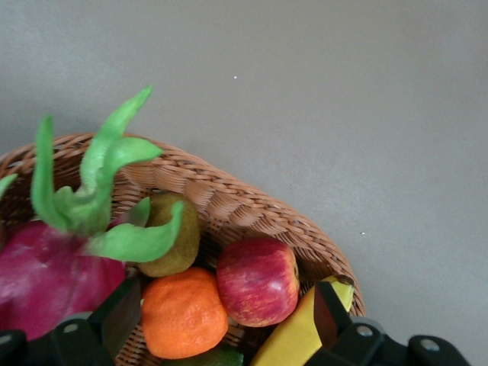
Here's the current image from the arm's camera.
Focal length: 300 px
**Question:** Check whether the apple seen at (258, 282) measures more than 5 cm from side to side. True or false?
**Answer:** true

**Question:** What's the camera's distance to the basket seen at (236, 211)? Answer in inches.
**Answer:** The basket seen at (236, 211) sits about 9.8 in away.

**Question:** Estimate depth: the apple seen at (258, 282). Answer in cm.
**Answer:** 21.3 cm.

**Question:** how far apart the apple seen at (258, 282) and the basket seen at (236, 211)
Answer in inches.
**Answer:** roughly 2.5 in

